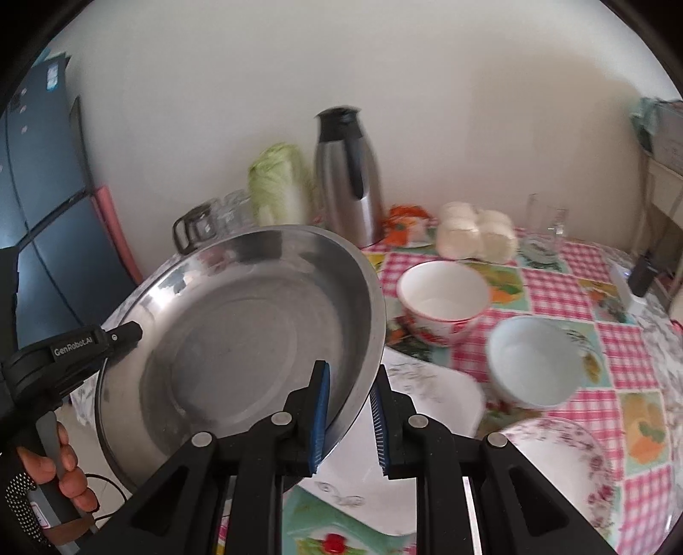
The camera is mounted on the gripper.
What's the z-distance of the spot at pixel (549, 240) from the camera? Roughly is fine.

14 inches.

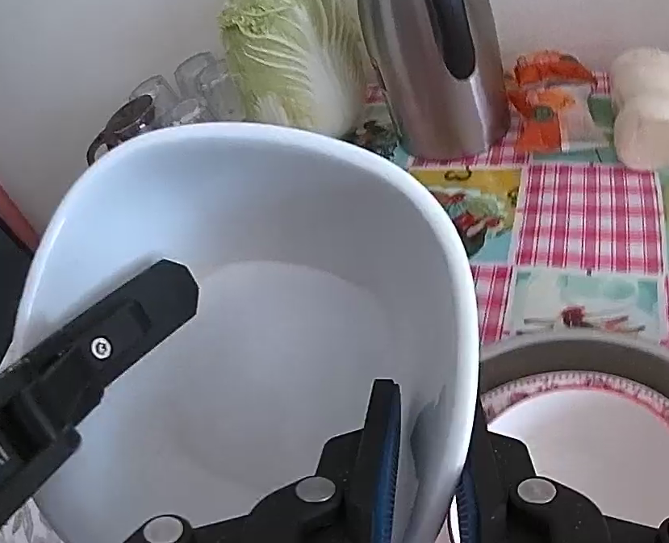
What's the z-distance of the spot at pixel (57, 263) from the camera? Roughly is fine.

4 inches.

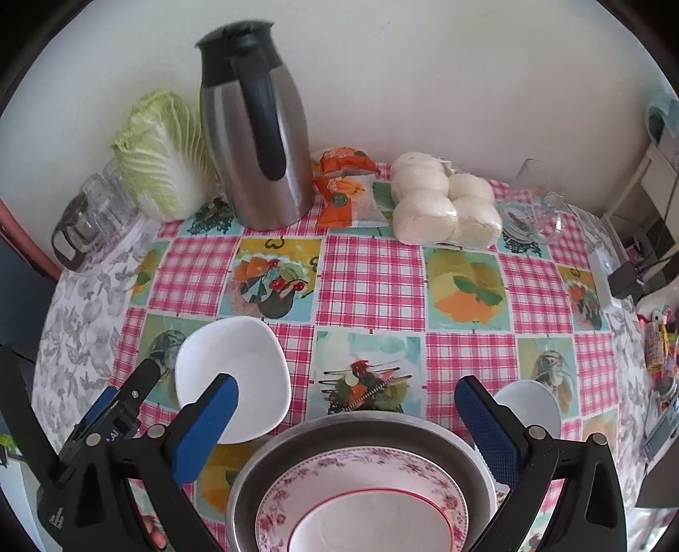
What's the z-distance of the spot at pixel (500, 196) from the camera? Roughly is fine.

15 inches.

